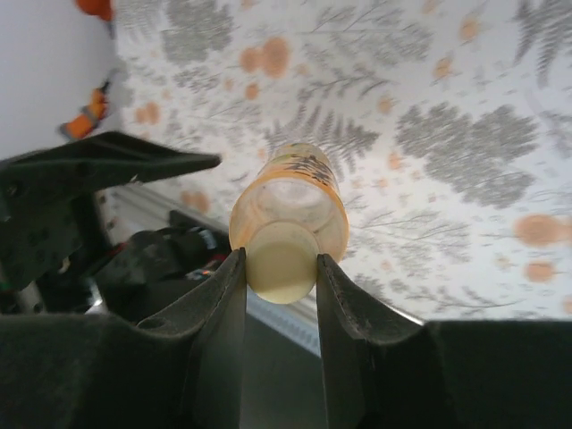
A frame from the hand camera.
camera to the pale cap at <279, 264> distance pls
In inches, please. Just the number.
5.3

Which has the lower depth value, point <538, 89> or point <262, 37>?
point <538, 89>

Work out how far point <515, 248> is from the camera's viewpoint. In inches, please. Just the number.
12.5

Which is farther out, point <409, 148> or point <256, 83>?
point <256, 83>

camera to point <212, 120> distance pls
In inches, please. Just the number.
20.4

